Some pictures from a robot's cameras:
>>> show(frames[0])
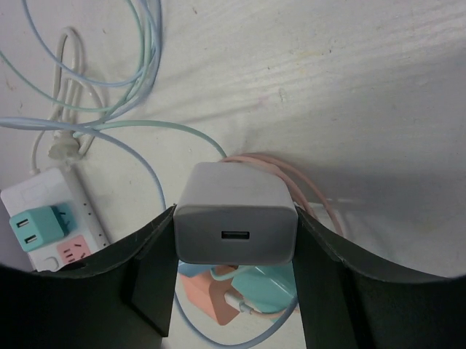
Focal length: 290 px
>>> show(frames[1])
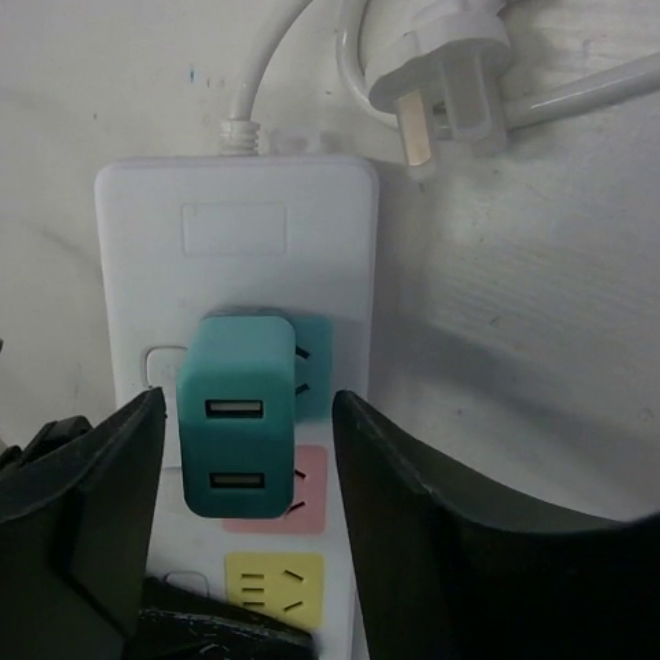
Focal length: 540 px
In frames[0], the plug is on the left.
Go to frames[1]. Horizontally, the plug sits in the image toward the right.
